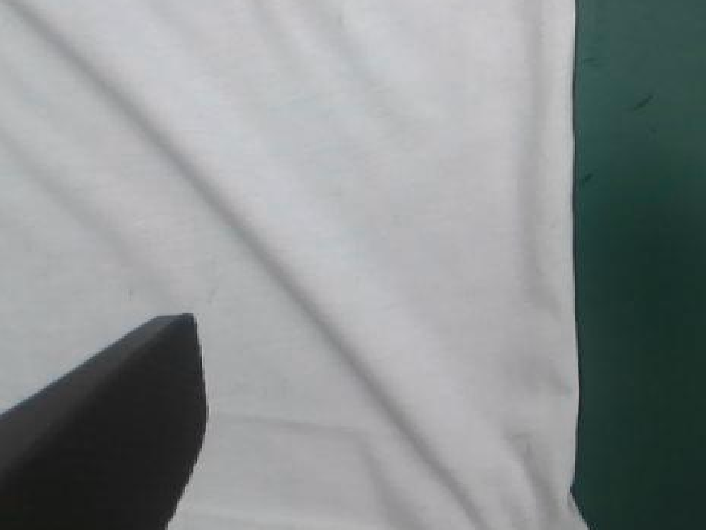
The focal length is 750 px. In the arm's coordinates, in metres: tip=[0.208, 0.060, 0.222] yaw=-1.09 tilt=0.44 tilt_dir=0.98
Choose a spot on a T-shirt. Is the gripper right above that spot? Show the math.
T-shirt: pixel (274, 61)
Spot straight below the gripper: (552, 270)
Offset right in the image: about -0.103 m
Offset up in the image: about 0.073 m
Image right, in the arm's axes = (cos(yaw), sin(yaw)) = (cos(-1.09), sin(-1.09)) = (0.462, -0.887)
Image up, in the arm's axes = (-sin(yaw), cos(yaw)) = (0.887, 0.462)
Move = offset right * image right + offset up * image up = -0.103 * (0.462, -0.887) + 0.073 * (0.887, 0.462) = (0.017, 0.125) m
Goal = tip + move = (0.208, 0.060) + (0.017, 0.125) = (0.225, 0.185) m
Length of the move = sqrt(0.017^2 + 0.125^2) = 0.126 m
Lined up (within 0.02 m)? 0.126 >= 0.02, so no
